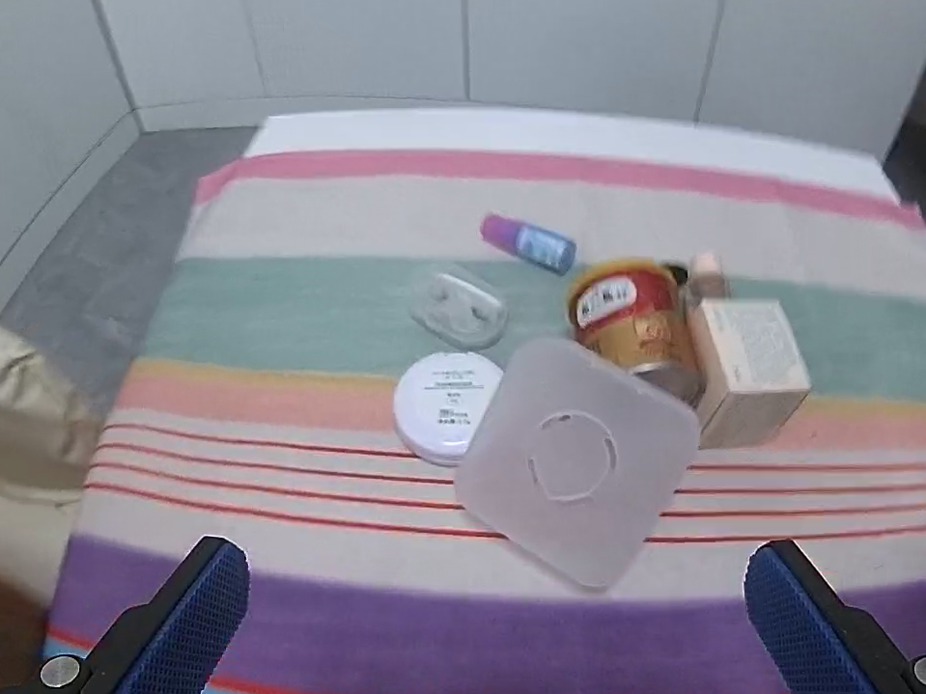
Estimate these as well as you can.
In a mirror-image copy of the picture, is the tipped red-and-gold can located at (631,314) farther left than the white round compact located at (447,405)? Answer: Yes
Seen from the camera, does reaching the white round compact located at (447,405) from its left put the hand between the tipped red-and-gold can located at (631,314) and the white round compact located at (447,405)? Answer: No
